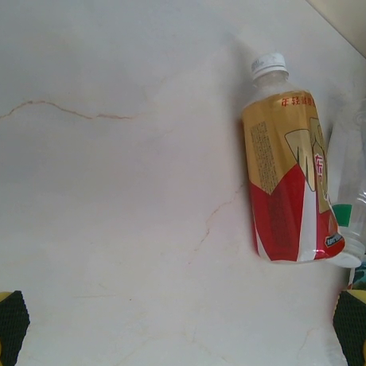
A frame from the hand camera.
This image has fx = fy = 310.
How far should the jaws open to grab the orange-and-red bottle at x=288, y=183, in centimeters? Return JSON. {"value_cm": 6.4}
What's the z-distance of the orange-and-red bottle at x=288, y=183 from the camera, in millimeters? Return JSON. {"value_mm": 248}
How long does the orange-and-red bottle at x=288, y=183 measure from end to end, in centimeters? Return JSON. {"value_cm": 18.1}
